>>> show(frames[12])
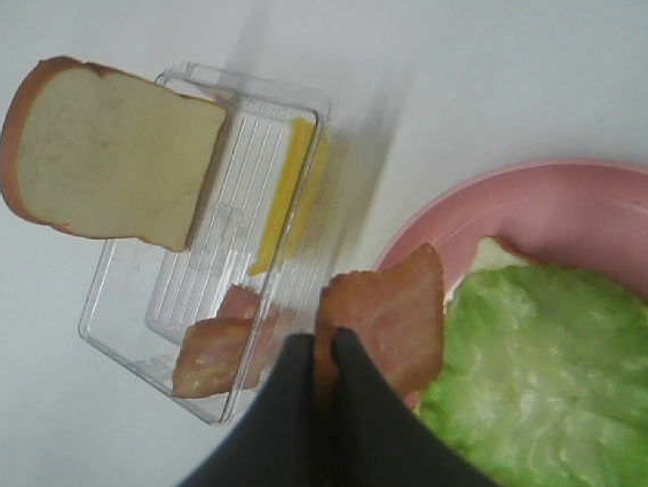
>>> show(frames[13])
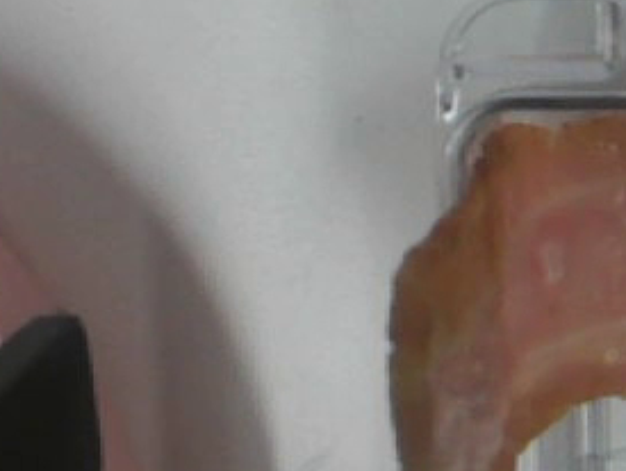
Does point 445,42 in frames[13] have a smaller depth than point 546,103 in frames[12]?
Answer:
yes
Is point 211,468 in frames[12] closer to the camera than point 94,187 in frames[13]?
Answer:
yes
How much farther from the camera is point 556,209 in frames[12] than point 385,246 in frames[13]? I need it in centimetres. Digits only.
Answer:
9.2
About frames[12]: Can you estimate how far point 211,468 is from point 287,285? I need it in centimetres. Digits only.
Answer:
28.1
